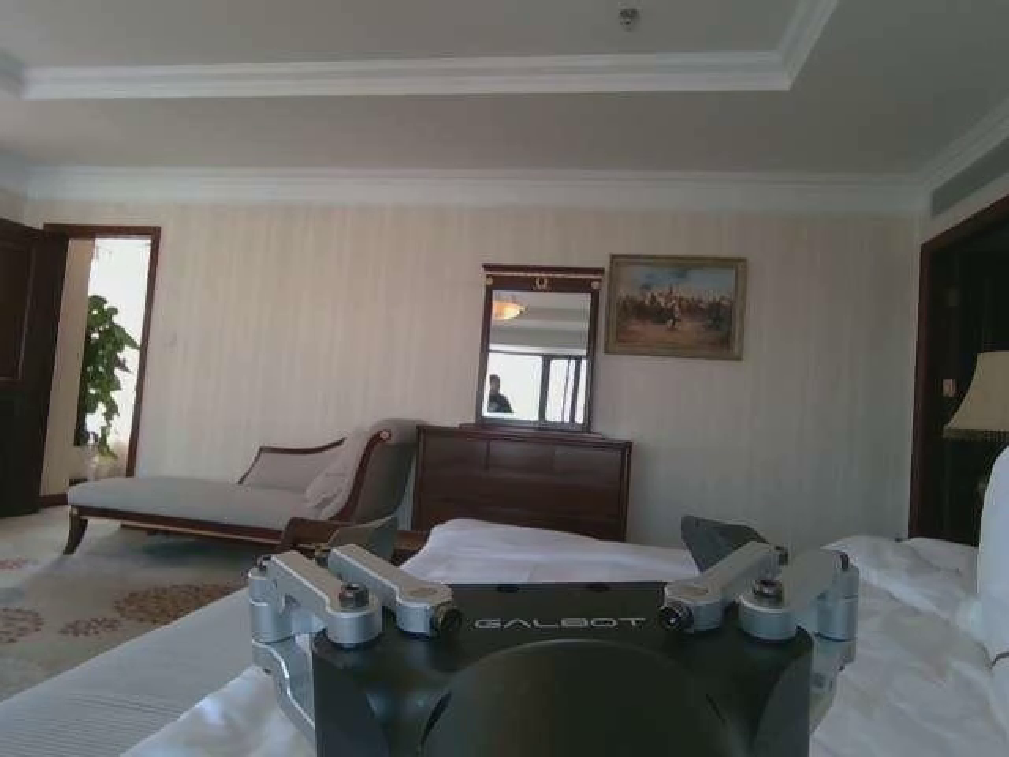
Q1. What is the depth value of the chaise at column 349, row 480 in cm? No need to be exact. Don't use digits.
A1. Three hundred twenty-two centimetres.

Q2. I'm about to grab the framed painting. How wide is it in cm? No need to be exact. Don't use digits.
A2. Eighty centimetres.

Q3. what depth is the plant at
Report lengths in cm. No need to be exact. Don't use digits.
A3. Four hundred seventy centimetres.

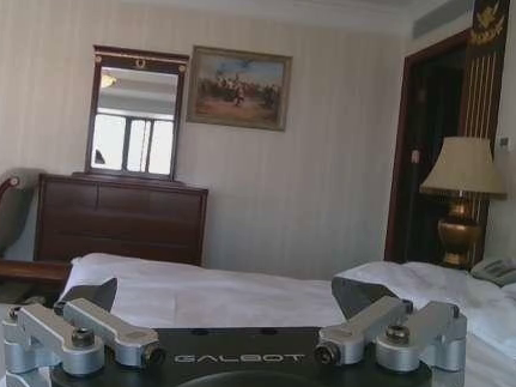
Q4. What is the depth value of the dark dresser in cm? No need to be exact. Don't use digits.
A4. Three hundred twenty-five centimetres.

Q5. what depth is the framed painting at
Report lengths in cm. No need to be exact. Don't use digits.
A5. Three hundred eighty centimetres.

